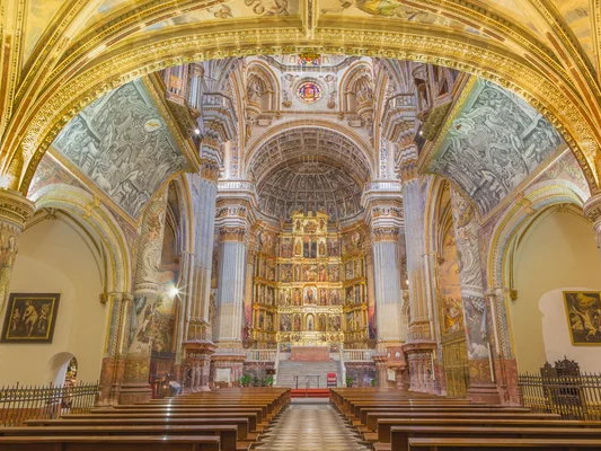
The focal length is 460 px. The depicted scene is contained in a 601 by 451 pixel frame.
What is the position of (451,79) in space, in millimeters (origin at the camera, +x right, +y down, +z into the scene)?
(3610, -3486, 10791)

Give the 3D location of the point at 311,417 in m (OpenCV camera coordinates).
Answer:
(0.30, 5.02, 11.92)

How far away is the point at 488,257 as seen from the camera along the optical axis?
11440mm

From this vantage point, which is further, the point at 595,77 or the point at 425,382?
the point at 425,382

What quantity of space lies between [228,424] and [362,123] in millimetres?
26741

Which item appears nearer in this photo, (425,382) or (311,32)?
(311,32)

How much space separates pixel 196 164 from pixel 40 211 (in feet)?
13.8

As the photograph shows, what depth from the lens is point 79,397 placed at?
443 inches

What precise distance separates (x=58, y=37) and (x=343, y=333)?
96.2 feet

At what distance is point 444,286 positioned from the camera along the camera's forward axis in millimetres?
16848

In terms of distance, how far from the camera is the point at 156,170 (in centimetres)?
1249

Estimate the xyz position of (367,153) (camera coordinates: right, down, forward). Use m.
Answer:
(4.30, -4.62, 29.29)

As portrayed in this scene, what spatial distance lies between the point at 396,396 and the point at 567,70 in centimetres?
780

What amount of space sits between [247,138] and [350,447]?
2427cm

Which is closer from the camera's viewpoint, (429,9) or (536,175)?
(429,9)

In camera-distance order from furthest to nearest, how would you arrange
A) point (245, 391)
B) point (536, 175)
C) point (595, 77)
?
point (245, 391) > point (536, 175) > point (595, 77)

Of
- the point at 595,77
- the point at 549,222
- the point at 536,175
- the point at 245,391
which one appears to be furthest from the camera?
the point at 245,391

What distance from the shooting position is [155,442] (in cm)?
366

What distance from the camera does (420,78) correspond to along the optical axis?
1383 centimetres

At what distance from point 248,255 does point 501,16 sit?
27.2 m

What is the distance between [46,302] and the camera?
1201 centimetres

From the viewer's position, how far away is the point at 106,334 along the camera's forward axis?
1171 centimetres

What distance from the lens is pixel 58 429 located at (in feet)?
14.3
